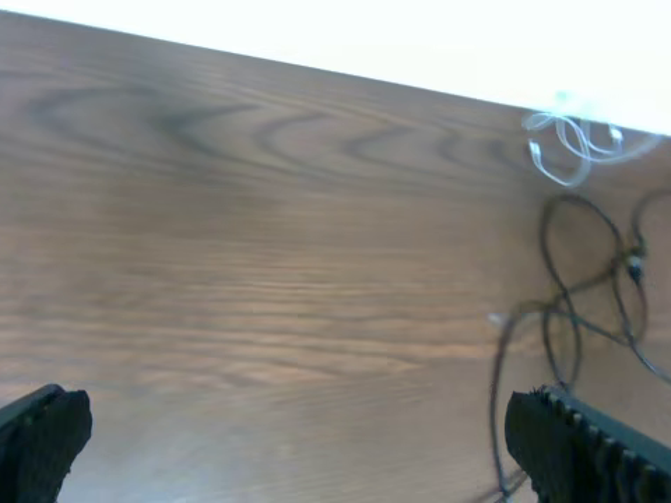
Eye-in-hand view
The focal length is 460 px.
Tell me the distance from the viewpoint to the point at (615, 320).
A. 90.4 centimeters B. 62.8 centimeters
B. 62.8 centimeters
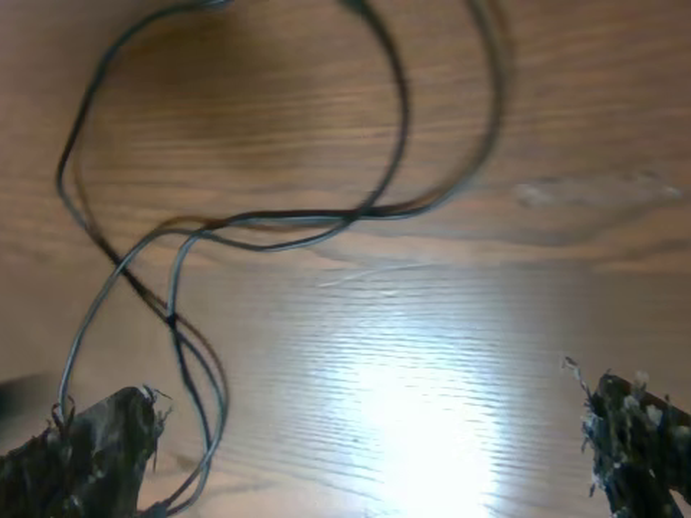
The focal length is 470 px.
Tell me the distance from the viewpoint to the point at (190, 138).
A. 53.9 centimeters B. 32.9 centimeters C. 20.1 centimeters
B. 32.9 centimeters
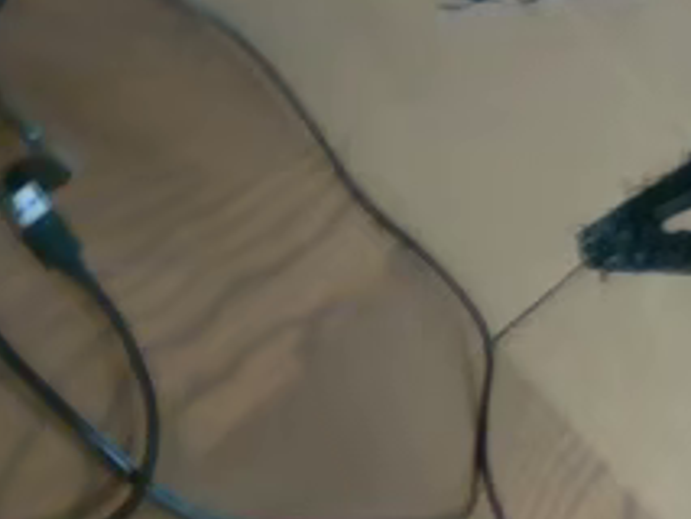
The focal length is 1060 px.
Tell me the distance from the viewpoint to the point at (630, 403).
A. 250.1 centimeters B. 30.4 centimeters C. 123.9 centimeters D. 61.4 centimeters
D. 61.4 centimeters
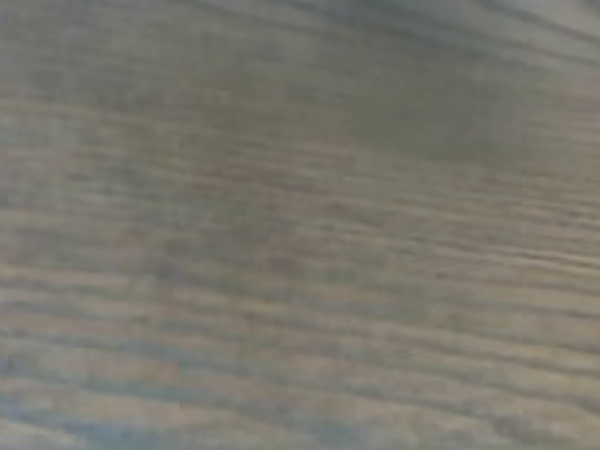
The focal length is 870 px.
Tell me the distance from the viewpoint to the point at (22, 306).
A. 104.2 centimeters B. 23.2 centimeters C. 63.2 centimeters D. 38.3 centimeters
D. 38.3 centimeters
